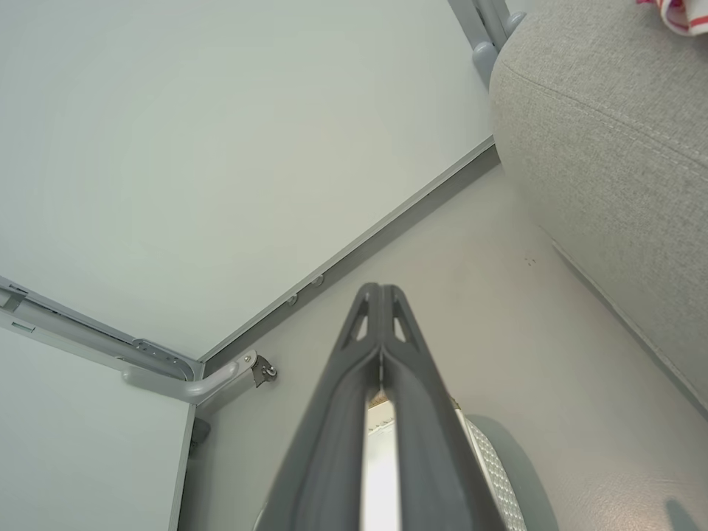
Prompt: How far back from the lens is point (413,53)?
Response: 58.0 cm

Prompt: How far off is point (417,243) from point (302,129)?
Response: 32.7 cm

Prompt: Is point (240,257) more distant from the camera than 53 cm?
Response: yep

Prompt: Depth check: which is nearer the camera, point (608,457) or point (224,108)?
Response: point (608,457)

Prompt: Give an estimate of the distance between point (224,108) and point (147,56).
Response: 12.3 cm

